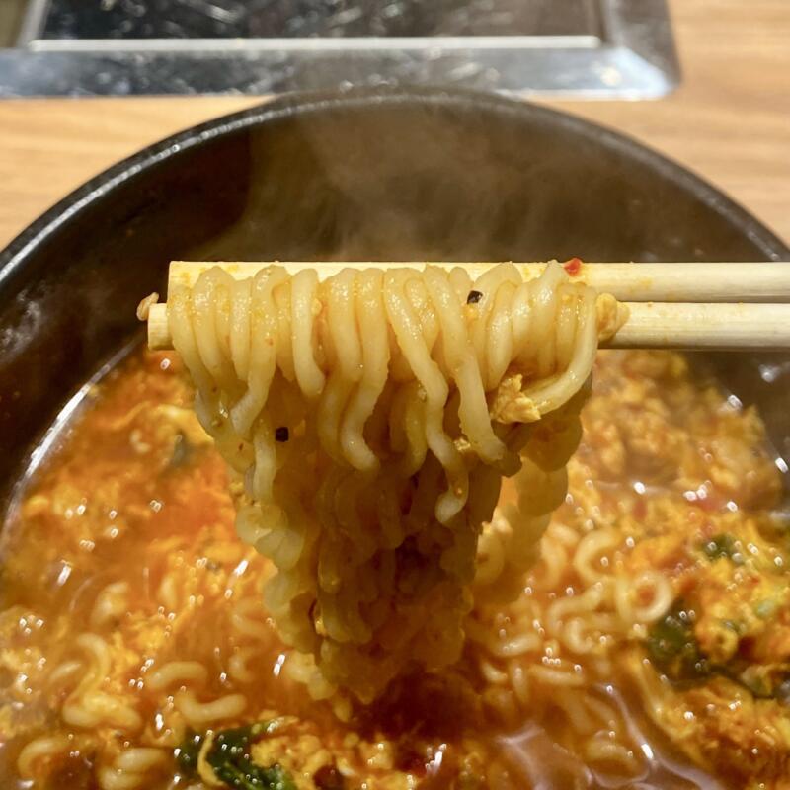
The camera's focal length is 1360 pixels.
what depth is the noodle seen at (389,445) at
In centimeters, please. 26 cm.
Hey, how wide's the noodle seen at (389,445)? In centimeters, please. 8 cm.
